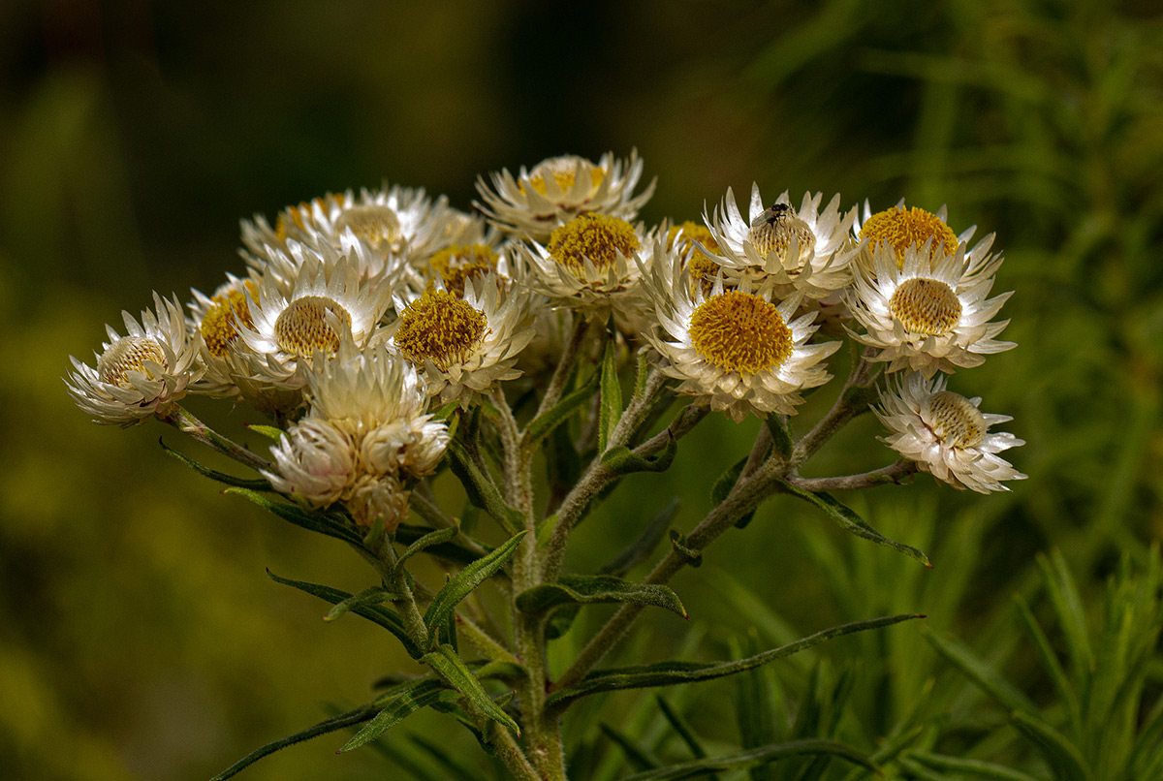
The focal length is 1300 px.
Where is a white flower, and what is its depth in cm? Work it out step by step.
Pixel: (737, 344)
Edges: (650, 291), (822, 384)
Size in the image = √((822 - 650)² + (384 - 291)²) = 196 px
Real size ≈ 2.8 cm
Depth = focal length · real size / size in the image = 1300 · 2.8 / 196 = 18.6 cm
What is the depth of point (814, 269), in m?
0.190
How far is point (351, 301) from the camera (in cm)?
19.7
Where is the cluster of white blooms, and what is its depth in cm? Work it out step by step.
Pixel: (528, 286)
Edges: (75, 362), (1002, 300)
Size in the image = √((1002 - 75)² + (362 - 300)²) = 929 px
Real size ≈ 13.7 cm
Depth = focal length · real size / size in the image = 1300 · 13.7 / 929 = 19.2 cm
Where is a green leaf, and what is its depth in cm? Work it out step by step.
Pixel: (704, 670)
Edges: (547, 701), (920, 617)
Size in the image = √((920 - 547)² + (701 - 617)²) = 382 px
Real size ≈ 5.4 cm
Depth = focal length · real size / size in the image = 1300 · 5.4 / 382 = 18.4 cm
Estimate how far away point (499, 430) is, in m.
0.205
